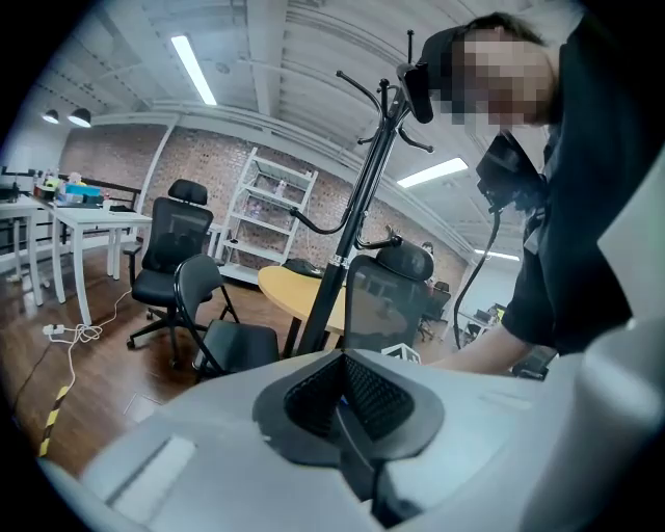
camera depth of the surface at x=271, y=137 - 212.3 centimeters
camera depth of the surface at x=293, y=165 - 238.8 centimeters
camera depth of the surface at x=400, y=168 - 245.2 centimeters
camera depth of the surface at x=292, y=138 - 207.3 centimeters
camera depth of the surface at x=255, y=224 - 243.1 centimeters
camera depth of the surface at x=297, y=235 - 269.0 centimeters
